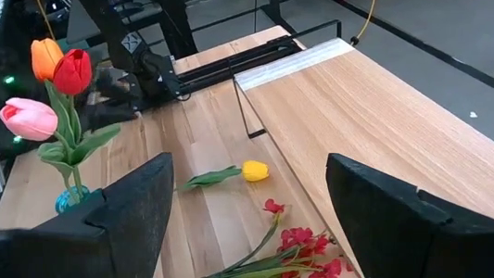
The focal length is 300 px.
Where, right or left, would the red tulip located at (73, 74) be in a left-right mirrored copy of the picture? right
With y growing downward, would a filter keeping objects whose y is greater than the y of the red tulip located at (73, 74) keep the yellow tulip located at (254, 170)? yes
If this photo were placed immediately to the right of another photo, would the orange tulip located at (46, 52) be closer to the join than to this photo's outer edge? yes
A tight bounding box around the orange tulip located at (46, 52) must grow to also include the yellow tulip located at (254, 170). Which side edge has to be pushed outward, the left or right one? right
If the red tulip located at (73, 74) stays put and the yellow tulip located at (254, 170) is nudged so they touch, which way is the yellow tulip located at (254, 170) nudged, right or left, as the camera sees it? left
Towing the yellow tulip located at (254, 170) and the orange tulip located at (46, 52) away from the lens together, is the yellow tulip located at (254, 170) the trailing one? no
